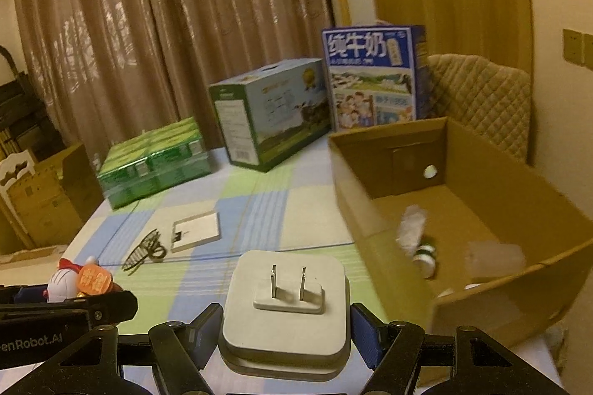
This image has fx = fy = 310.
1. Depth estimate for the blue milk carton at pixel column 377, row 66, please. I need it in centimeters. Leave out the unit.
57.8
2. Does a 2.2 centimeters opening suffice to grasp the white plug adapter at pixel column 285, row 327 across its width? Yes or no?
no
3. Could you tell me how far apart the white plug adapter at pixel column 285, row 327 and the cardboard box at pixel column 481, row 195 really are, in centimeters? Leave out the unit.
42.2
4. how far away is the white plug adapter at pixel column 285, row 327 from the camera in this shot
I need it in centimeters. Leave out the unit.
11.7
